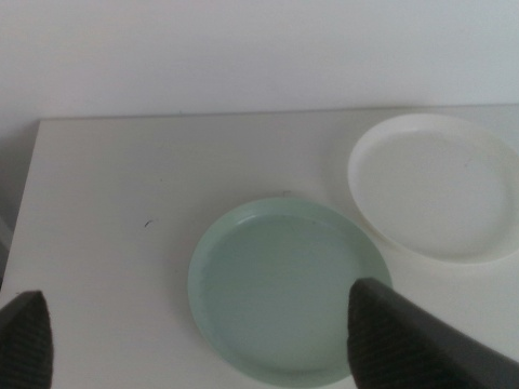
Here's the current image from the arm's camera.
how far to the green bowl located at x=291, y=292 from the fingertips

I estimate 36.3 centimetres.

